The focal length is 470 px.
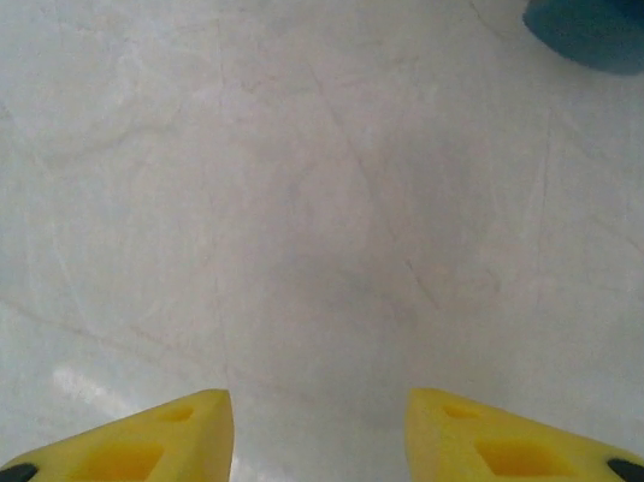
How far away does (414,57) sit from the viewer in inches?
4.26

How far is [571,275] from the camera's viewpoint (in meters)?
0.109

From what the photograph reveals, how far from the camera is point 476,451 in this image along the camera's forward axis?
67mm

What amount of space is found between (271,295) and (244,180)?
3.0 centimetres

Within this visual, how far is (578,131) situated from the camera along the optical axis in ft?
0.343

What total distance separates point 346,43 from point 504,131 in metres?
0.042

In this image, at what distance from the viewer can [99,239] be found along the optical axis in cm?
12.8

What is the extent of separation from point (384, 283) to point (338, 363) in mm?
24

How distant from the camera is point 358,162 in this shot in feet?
0.373

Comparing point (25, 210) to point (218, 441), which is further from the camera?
point (25, 210)

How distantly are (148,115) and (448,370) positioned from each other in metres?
0.100

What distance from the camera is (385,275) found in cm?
11.6

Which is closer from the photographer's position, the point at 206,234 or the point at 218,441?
the point at 218,441

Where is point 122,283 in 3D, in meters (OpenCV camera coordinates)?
(-0.055, 0.012, 0.129)

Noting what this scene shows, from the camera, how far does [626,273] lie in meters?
0.107

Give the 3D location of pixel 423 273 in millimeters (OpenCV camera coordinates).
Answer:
(24, 8, 115)

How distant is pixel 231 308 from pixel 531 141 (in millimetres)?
83

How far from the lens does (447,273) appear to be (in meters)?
0.114

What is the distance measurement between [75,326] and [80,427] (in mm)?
31

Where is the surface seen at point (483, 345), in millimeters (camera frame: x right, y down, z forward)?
(39, 25, 115)
